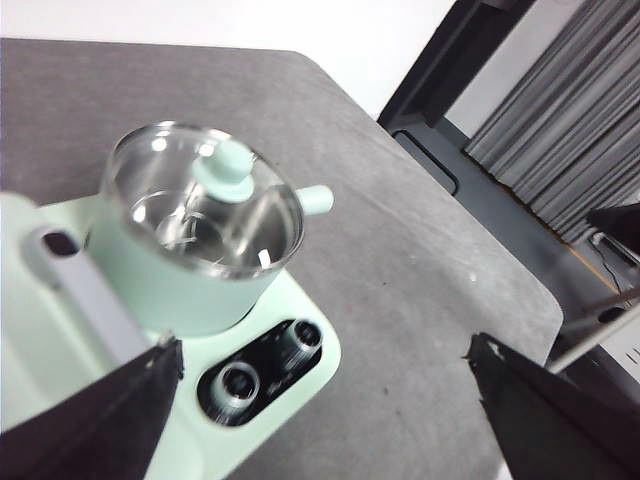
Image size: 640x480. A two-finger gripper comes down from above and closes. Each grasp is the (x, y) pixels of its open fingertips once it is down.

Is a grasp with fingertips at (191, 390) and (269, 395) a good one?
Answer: Yes

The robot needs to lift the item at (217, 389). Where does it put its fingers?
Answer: [[183, 394], [273, 385]]

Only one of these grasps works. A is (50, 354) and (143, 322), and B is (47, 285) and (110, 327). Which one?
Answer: A

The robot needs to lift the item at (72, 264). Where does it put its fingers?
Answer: [[36, 328], [147, 329]]

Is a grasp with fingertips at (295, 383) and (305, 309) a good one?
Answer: Yes

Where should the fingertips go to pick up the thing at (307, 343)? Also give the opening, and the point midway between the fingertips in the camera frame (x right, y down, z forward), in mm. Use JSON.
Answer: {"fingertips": [[299, 374], [302, 316]], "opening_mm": 63, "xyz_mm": [-25, 95, 414]}

